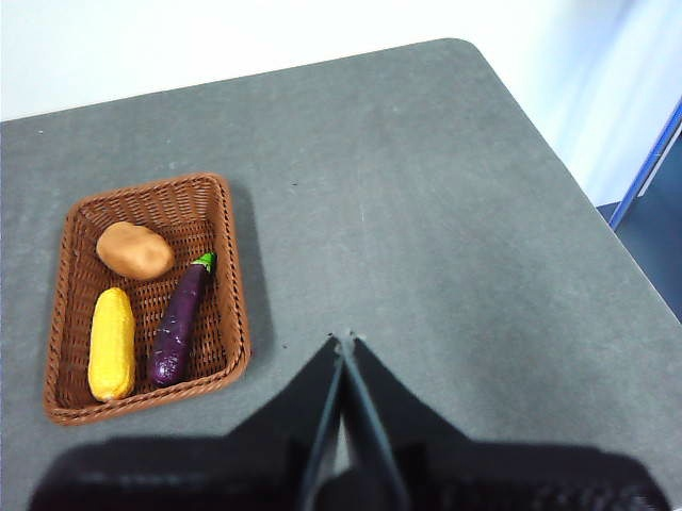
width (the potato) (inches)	2
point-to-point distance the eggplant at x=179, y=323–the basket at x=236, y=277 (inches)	3
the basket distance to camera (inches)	20
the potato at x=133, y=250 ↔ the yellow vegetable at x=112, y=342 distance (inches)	4
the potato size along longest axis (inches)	3
